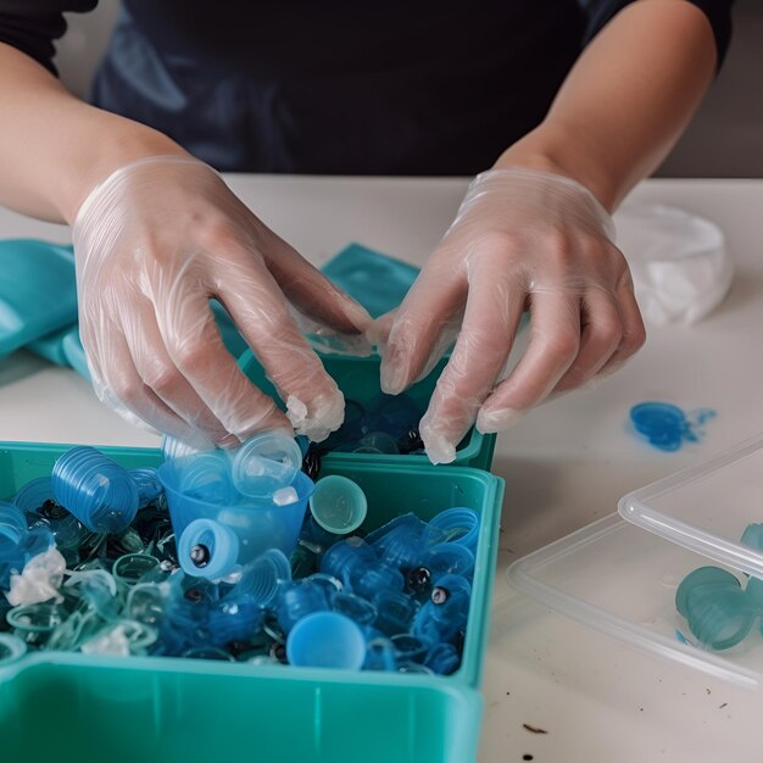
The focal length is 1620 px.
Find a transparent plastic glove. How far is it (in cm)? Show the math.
Location: (171, 312)
Edges: (95, 188), (315, 439)
Span in pixels = √((315 − 95)² + (439 − 188)²) = 334 px
Real span ≈ 14.4 cm
Distance = focal length × real span / span in pixels = 1620 × 14.4 / 334 = 69.8 cm
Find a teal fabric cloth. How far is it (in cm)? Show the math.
Location: (371, 277)
Edges: (328, 261), (407, 291)
Span in pixels = √((407 − 328)² + (291 − 261)²) = 85 px
Real span ≈ 4.8 cm
Distance = focal length × real span / span in pixels = 1620 × 4.8 / 85 = 91.5 cm
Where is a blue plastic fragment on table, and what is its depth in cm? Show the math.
Location: (668, 424)
Edges: (630, 421), (713, 417)
Span in pixels = √((713 − 630)² + (421 − 417)²) = 83 px
Real span ≈ 4.2 cm
Distance = focal length × real span / span in pixels = 1620 × 4.2 / 83 = 82.0 cm
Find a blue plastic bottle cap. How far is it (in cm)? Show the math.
Location: (95, 489)
Edges: (60, 456), (129, 522)
Span in pixels = √((129 − 60)² + (522 − 456)²) = 95 px
Real span ≈ 4.1 cm
Distance = focal length × real span / span in pixels = 1620 × 4.1 / 95 = 69.9 cm
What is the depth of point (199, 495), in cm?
68.0
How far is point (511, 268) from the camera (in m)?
0.71
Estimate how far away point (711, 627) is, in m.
0.67
